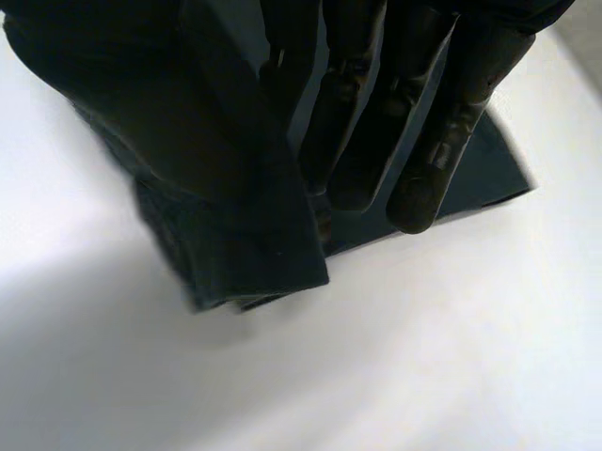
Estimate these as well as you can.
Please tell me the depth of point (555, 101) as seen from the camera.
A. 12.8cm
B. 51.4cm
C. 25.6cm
B.
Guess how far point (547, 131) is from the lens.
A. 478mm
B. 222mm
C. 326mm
A.
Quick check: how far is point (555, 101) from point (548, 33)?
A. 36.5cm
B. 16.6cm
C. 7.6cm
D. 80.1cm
B.
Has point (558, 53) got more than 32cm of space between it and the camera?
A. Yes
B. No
A.
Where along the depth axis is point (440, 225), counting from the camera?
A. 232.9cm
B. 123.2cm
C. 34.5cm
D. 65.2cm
C.
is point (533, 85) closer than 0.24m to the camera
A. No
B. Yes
A.
